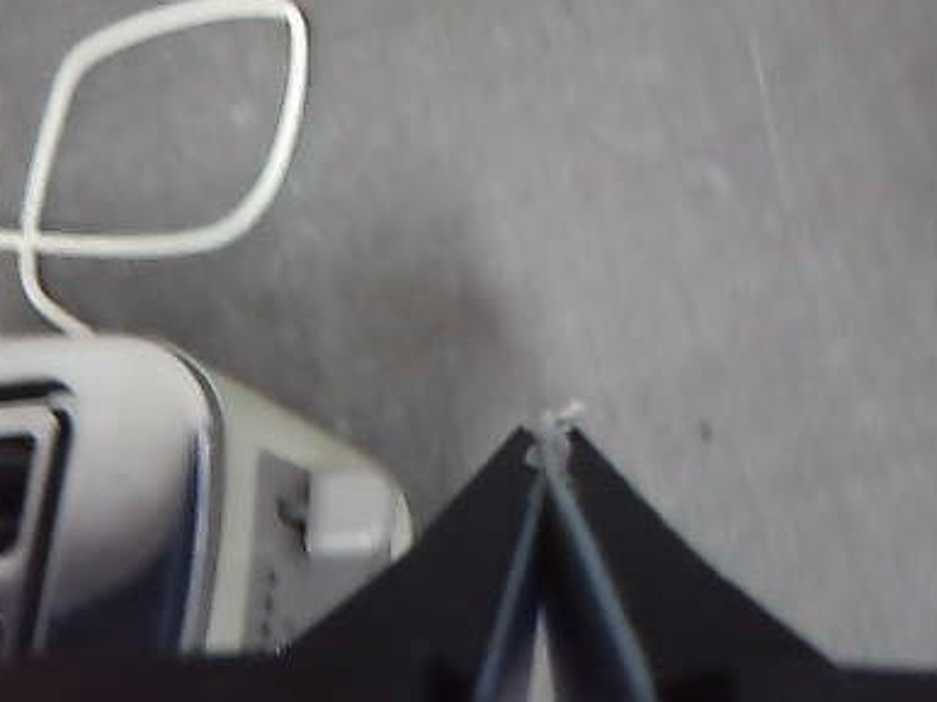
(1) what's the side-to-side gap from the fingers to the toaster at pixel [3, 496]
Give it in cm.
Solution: 16.9 left
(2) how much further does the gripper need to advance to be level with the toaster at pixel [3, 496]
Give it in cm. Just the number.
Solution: 16.7
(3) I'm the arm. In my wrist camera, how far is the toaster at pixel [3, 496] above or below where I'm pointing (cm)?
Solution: 12.1 down
